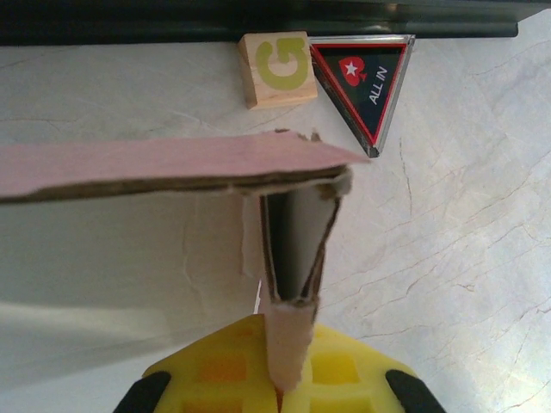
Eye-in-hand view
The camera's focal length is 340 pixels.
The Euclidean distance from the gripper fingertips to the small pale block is 0.11 meters.
